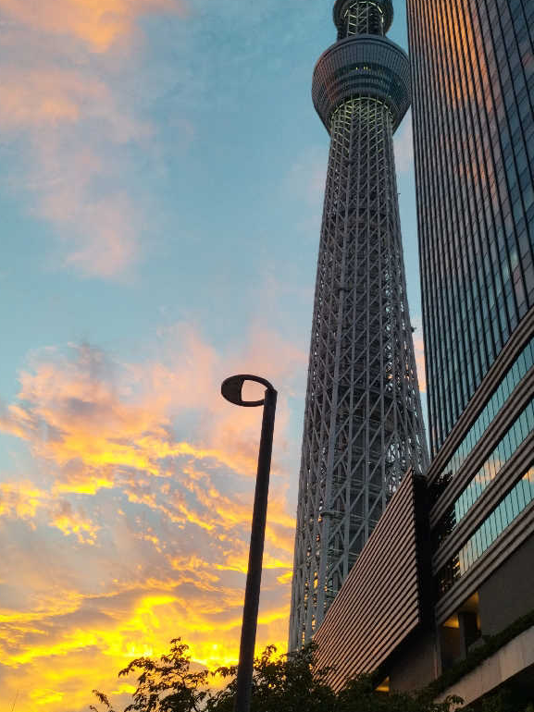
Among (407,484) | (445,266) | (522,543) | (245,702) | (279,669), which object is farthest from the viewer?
(445,266)

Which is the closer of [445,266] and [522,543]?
[522,543]

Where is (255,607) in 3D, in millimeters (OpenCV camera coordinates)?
(-169, 3868, 12951)

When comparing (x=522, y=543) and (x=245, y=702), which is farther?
(x=522, y=543)

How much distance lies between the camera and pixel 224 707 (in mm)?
23944

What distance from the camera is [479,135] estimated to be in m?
65.7

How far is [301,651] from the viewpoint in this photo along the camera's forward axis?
3075 cm

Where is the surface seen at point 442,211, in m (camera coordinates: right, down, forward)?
(16.66, -13.72, 78.28)

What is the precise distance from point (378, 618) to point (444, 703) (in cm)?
3778

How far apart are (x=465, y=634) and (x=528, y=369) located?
55.8 ft

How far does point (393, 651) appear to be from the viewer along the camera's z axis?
58.1 meters

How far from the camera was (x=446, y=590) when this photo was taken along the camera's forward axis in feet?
174

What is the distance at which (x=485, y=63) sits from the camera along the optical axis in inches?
2595

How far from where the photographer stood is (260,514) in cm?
1378

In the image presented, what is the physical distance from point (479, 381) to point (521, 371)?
10478 mm

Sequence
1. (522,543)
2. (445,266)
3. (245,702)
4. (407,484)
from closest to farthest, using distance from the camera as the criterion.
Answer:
(245,702) → (522,543) → (407,484) → (445,266)

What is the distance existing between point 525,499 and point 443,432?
1079 inches

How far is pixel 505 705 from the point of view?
124 ft

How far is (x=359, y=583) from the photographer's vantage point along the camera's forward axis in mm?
72604

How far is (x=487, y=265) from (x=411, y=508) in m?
18.3

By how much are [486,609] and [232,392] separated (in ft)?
123

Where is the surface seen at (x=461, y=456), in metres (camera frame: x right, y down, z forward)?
(13.16, 6.78, 56.42)

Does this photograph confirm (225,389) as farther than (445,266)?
No
